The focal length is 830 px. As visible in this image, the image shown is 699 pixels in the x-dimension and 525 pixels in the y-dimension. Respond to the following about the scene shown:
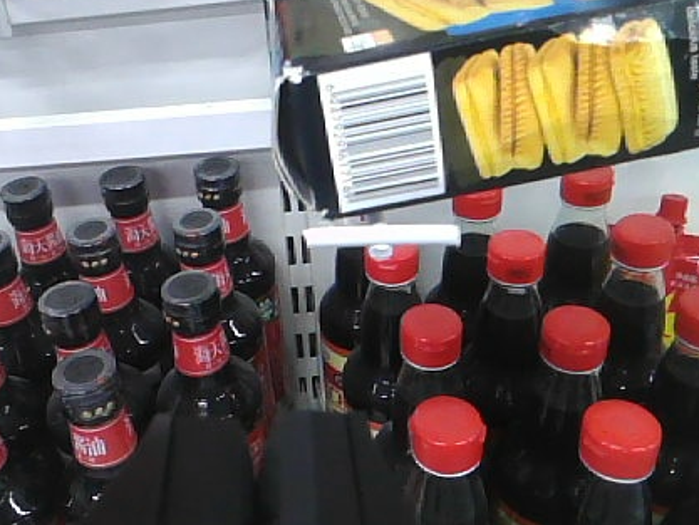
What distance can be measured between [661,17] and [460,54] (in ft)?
0.139

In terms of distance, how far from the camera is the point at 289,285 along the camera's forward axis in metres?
0.663

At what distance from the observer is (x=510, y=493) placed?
438 mm

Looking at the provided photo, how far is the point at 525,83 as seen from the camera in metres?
0.185

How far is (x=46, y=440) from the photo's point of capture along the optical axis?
44.4cm

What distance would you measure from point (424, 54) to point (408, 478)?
0.789ft

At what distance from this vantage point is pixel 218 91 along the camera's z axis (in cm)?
54.7

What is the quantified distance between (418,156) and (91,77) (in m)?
0.401

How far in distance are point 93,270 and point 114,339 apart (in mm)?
51

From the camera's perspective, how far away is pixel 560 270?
1.802 ft

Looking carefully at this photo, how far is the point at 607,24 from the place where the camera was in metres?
0.184

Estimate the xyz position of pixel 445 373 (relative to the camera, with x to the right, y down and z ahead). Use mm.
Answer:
(46, 55, 413)

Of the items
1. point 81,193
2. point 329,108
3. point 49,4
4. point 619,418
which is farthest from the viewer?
point 81,193

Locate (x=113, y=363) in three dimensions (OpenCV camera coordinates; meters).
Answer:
(-0.113, 0.049, 0.385)

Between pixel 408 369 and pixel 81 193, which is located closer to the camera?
pixel 408 369

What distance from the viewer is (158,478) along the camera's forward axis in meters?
0.092

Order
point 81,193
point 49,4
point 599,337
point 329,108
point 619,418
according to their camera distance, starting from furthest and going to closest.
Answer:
point 81,193
point 49,4
point 599,337
point 619,418
point 329,108

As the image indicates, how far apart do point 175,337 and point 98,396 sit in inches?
3.09

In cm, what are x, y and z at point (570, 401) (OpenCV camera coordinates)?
(10.6, 6.8, 41.5)

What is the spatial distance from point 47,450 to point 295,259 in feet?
0.881

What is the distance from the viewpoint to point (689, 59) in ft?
0.609

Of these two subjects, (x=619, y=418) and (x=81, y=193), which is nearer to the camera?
(x=619, y=418)

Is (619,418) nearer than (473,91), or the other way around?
(473,91)
